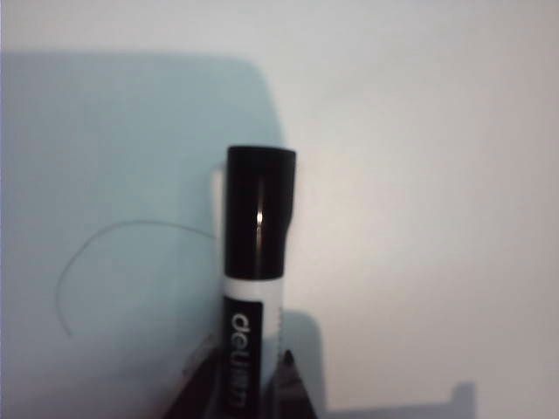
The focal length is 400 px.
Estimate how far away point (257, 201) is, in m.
0.079
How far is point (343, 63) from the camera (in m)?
0.095
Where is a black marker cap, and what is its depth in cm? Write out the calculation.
Location: (260, 172)
Endpoints: (254, 278), (262, 146)
Apparent span = √((262 - 254)² + (278 - 146)²) = 132 px
Real span ≈ 2.7 cm
Depth = focal length · real span / apparent span = 400 · 2.7 / 132 = 8.2 cm
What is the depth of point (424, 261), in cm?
10.3
